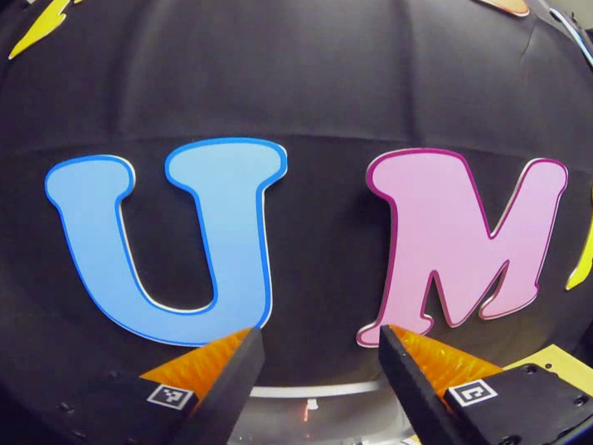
Need depth of point <134, 177> from the camera. Round it. Tell me briefly. -> Around 26 cm.
how far is point <182, 86> from point <284, 28> in real life
Round it. Tell me briefly. -> It comes to 13 cm.
Can you tell how far point <182, 86> is from the camera? Round it. Tell me briefly. -> Its depth is about 23 cm.
